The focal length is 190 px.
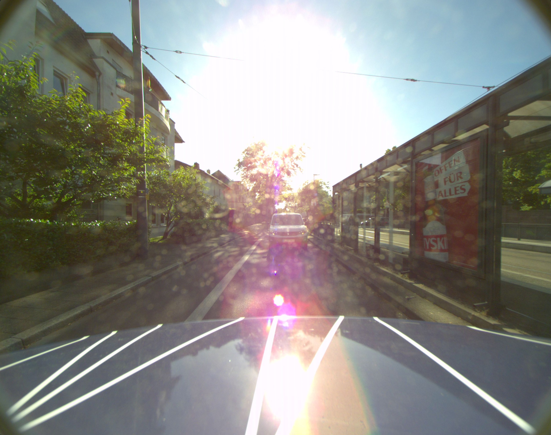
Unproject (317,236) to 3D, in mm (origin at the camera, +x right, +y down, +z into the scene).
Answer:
(2670, 1069, 12589)

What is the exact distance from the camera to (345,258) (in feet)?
22.4

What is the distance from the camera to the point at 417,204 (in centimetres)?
349

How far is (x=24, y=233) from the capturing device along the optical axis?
11.7 ft

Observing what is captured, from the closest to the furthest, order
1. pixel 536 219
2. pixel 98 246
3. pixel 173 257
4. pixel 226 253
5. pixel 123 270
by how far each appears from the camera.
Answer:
pixel 98 246 < pixel 123 270 < pixel 173 257 < pixel 226 253 < pixel 536 219

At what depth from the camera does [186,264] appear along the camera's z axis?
6.77 m

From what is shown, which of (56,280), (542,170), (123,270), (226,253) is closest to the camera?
(56,280)

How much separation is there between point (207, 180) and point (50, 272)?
24.1 m

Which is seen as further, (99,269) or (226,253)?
(226,253)

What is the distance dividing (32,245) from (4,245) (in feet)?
1.34

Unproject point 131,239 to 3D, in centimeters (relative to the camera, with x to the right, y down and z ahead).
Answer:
(-465, 65, 619)

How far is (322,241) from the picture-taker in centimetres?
1091

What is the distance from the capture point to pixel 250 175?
38.0 metres

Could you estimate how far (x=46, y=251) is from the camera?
12.7ft

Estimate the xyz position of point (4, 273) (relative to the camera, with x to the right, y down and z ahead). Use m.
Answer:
(-4.73, 0.94, 3.37)

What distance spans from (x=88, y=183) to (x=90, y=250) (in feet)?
9.52

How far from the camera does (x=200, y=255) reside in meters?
8.21

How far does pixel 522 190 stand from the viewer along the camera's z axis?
27.1 metres

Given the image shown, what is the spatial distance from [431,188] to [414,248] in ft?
3.62

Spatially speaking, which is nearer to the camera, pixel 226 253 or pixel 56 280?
pixel 56 280

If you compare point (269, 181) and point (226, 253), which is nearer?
point (226, 253)

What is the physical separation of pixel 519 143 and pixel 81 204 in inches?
402

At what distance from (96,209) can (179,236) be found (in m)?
4.26
